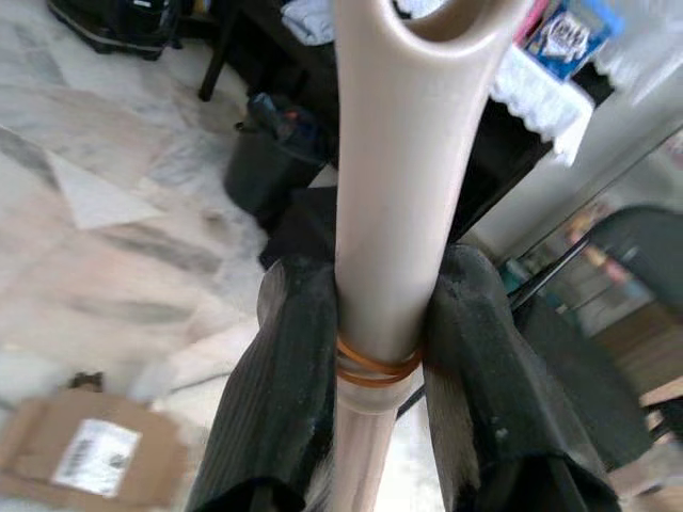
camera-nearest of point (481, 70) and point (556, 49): Point (481, 70).
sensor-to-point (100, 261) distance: 93 cm.
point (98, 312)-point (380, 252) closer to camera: Point (380, 252).
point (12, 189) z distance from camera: 93 cm.
